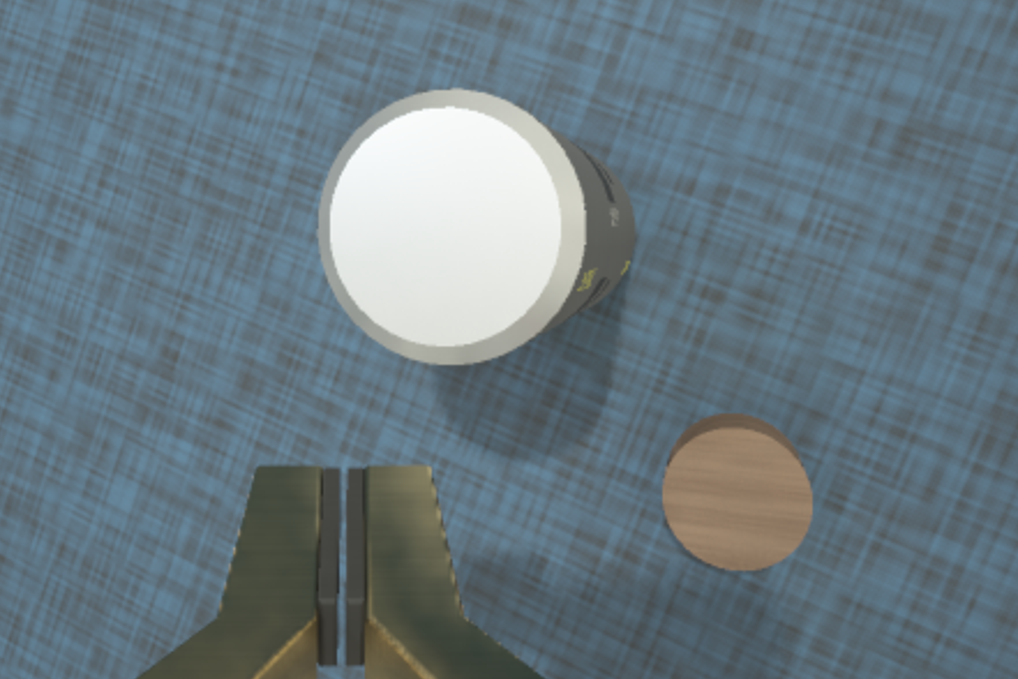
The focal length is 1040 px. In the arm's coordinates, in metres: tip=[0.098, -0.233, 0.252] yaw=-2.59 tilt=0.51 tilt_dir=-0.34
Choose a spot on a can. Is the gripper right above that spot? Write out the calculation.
Can: at (469, 227)
Where the gripper would land: (541, 358)
Error right in the picture: about 0.008 m (measured parallel to the ground, though from here the point appears left of the landing spot)
Error up in the picture: about 0.040 m
Picture right, in the arm's axes = (cos(yaw), sin(yaw)) = (cos(-2.59), sin(-2.59)) = (-0.852, -0.524)
Picture up, in the arm's axes = (-sin(yaw), cos(yaw)) = (0.524, -0.852)
Move = error right * picture right + error up * picture up = 0.008 * (-0.852, -0.524) + 0.040 * (0.524, -0.852) = (0.014, -0.038) m
New position = tip + move = (0.098, -0.233) + (0.014, -0.038) = (0.112, -0.271) m
Distance to move = sqrt(0.014^2 + (-0.038)^2) = 0.040 m
Lined up (within 0.02 m)? 0.040 >= 0.02, so no
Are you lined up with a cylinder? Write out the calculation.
Cylinder: at (737, 493)
Where the gripper would land: (541, 358)
Error right in the picture: about 0.058 m
Error up in the picture: about -0.032 m
Picture right, in the arm's axes = (cos(yaw), sin(yaw)) = (cos(-2.59), sin(-2.59)) = (-0.852, -0.524)
Picture up, in the arm's axes = (-sin(yaw), cos(yaw)) = (0.524, -0.852)
Move = error right * picture right + error up * picture up = 0.058 * (-0.852, -0.524) + (-0.032) * (0.524, -0.852) = (-0.066, -0.003) m
New position = tip + move = (0.098, -0.233) + (-0.066, -0.003) = (0.032, -0.236) m
Distance to move = sqrt((-0.066)^2 + (-0.003)^2) = 0.066 m
Lined up (within 0.02 m)? 0.066 >= 0.02, so no
